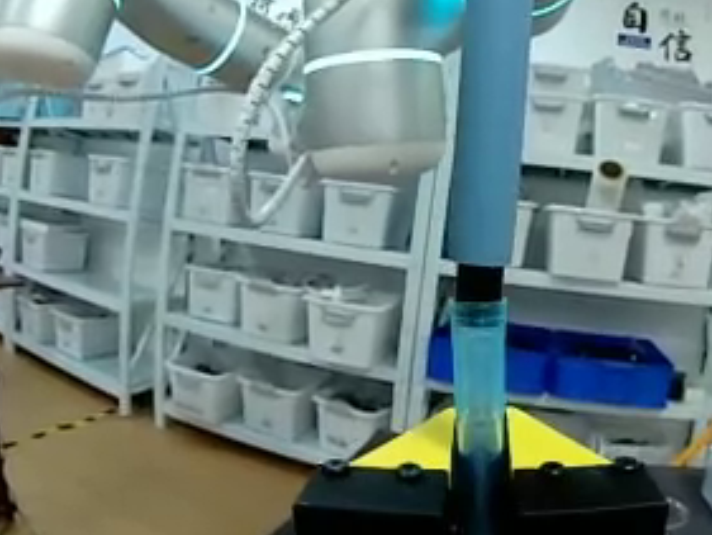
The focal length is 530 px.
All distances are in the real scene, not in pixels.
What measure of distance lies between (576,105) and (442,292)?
88.1 cm

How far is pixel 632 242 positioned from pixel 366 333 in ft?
3.237

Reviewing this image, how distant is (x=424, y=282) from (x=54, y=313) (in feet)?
7.148

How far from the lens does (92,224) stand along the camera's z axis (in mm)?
3112

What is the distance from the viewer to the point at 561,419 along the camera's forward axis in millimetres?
1933

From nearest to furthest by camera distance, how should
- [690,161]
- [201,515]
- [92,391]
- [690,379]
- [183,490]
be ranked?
[690,161], [201,515], [183,490], [690,379], [92,391]

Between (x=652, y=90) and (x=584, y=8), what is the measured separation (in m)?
0.514

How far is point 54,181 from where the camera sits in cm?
267.9

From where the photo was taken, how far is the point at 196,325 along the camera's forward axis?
7.474 feet

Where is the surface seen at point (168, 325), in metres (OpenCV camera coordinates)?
(-0.870, 0.273, 2.350)

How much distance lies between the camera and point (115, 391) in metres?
2.464

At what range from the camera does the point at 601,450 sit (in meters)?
1.810

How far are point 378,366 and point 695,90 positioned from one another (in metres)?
1.822

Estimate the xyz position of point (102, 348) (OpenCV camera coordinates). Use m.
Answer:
(-1.464, 0.473, 2.789)

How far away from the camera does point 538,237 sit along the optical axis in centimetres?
187.4

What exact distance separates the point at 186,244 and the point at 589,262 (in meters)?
2.009

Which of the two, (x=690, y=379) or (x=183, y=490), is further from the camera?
(x=690, y=379)

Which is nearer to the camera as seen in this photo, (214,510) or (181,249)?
(214,510)

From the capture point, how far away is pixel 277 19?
2.698 metres

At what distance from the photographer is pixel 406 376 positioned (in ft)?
6.255

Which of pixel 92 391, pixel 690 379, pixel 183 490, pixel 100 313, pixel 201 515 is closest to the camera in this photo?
pixel 201 515

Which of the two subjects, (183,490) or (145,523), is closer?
(145,523)

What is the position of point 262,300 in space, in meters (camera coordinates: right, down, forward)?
(-0.381, 0.133, 2.136)
